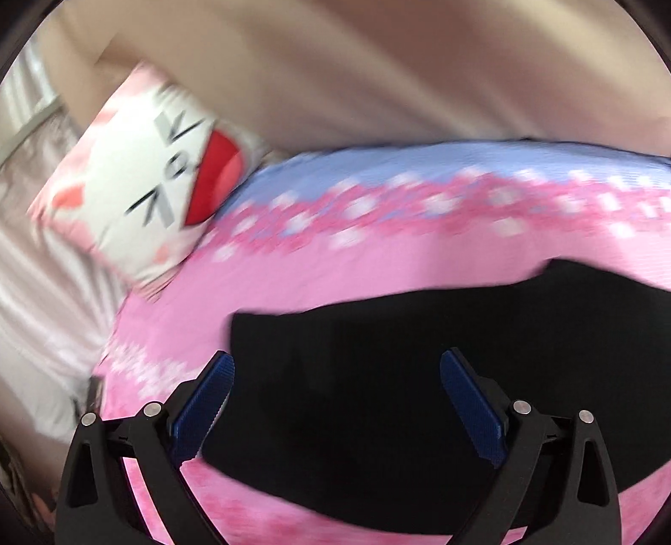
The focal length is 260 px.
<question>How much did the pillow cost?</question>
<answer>The photo can't tell me what the pillow cost.</answer>
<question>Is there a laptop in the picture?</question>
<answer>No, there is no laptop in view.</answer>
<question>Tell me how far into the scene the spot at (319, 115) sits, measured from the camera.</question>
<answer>36.6 cm.</answer>
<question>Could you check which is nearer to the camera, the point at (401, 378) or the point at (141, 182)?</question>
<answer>The point at (401, 378).</answer>
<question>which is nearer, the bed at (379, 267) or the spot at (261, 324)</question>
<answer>The spot at (261, 324).</answer>
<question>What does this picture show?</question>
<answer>A black cloth lies on a pink and blue flower-patterned bedspread near a pillow with a cartoon face, with a gripper's dark fingers with blue pads in the foreground.</answer>
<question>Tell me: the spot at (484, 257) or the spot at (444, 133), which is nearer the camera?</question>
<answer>The spot at (484, 257).</answer>
